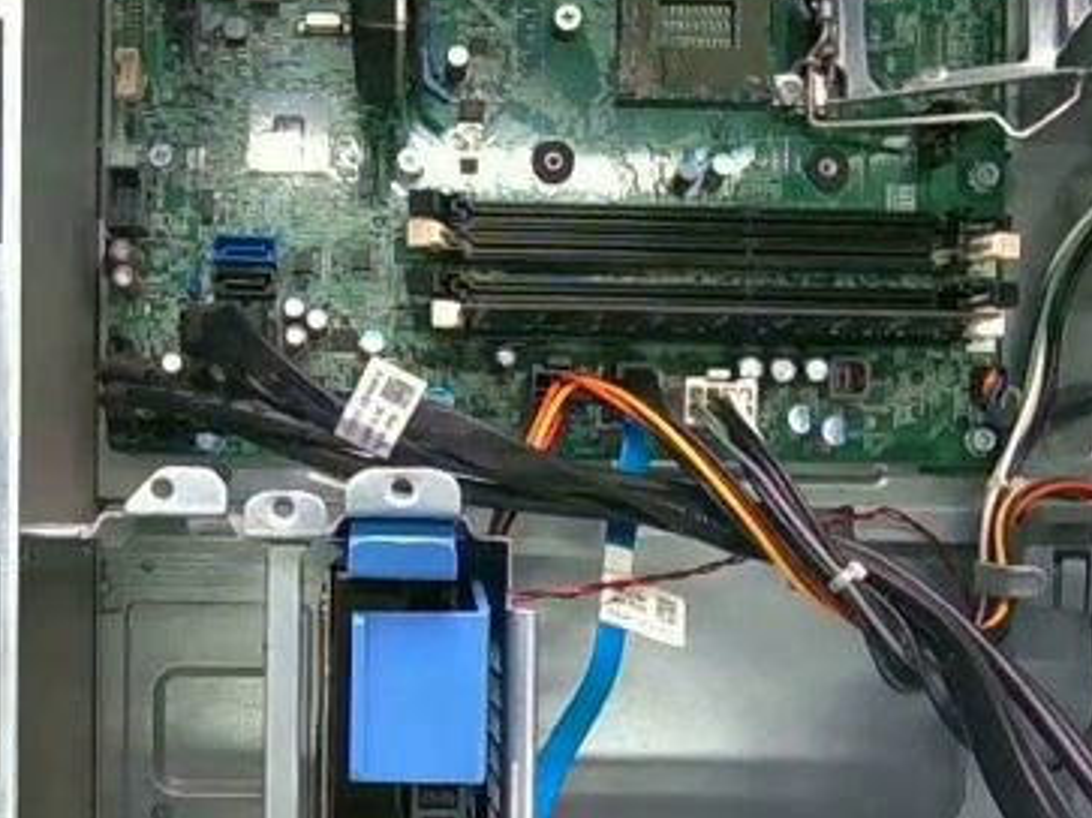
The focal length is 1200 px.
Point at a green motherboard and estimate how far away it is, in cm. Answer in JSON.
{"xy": [603, 22], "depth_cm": 32.3}
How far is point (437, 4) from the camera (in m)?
0.32
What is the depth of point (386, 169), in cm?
32.2
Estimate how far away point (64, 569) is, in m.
0.29
